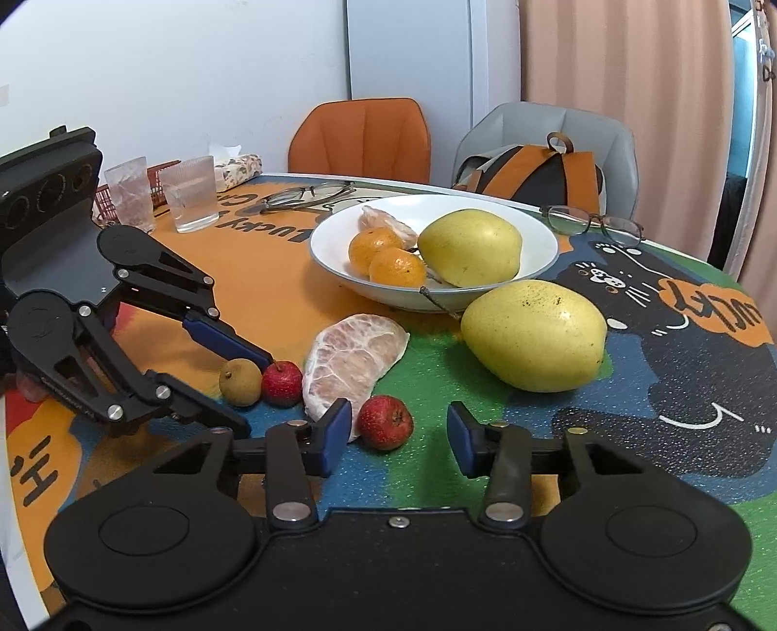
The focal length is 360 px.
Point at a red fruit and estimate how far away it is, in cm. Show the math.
Position in the image: (385, 421)
Opposite edges: (371, 397), (397, 448)
Apparent size = √((397 - 371)² + (448 - 397)²) = 57 px
Real size ≈ 2.7 cm
Distance = focal length · real size / apparent size = 360 · 2.7 / 57 = 17.1 cm
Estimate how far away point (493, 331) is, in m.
0.18
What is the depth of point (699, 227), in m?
1.04
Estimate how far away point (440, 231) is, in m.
0.26
